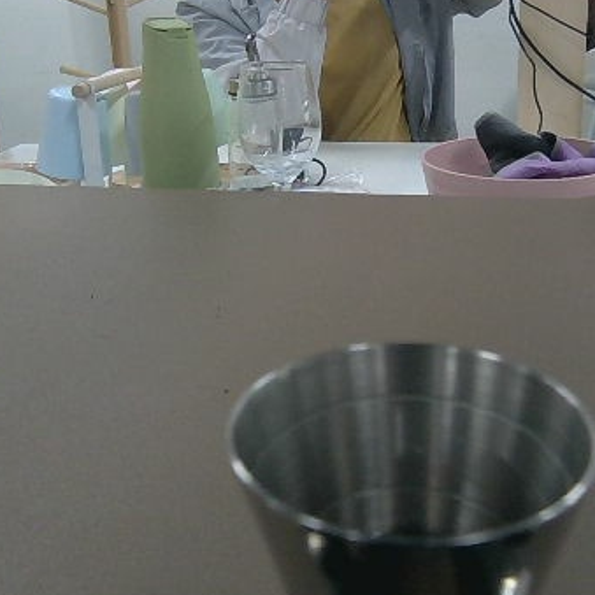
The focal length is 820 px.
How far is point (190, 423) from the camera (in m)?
0.33
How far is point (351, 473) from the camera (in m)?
0.13
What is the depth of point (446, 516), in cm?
12.7
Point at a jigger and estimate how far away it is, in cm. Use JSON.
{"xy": [415, 478], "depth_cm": 12.7}
